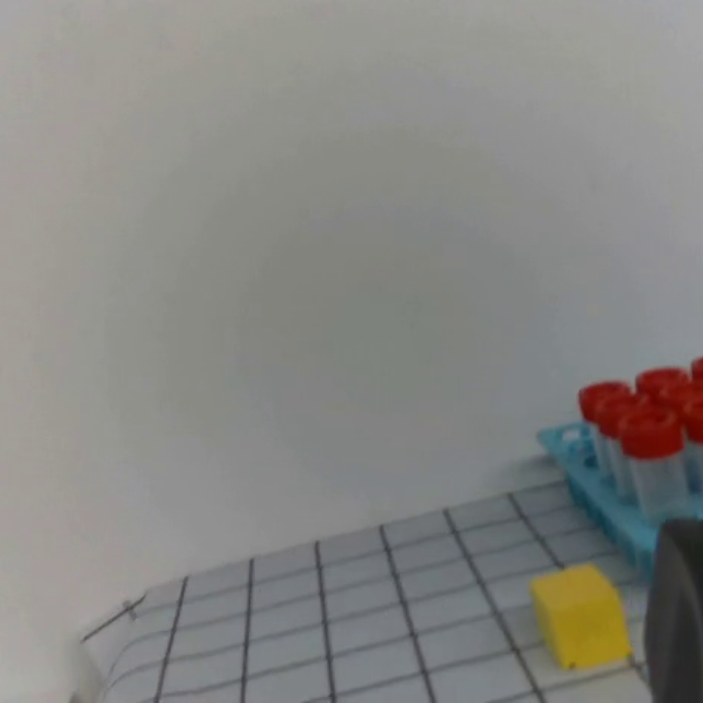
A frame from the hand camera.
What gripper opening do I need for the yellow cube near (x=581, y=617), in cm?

Approximately 5 cm.

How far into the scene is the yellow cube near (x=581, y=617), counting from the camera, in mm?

About 459 mm from the camera.

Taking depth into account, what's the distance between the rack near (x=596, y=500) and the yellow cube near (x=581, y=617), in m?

Close to 0.10 m.

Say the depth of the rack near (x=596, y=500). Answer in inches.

Roughly 21 in from the viewpoint.

